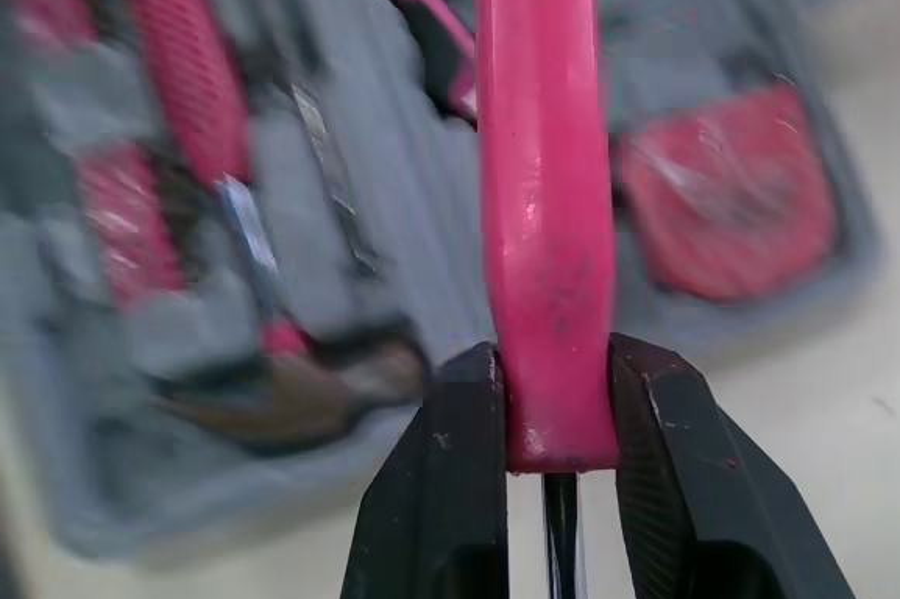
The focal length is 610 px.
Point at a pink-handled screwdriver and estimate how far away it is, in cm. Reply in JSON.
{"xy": [537, 198], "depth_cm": 9.0}
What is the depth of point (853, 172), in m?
0.18
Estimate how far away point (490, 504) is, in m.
0.06
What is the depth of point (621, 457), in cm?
8.6
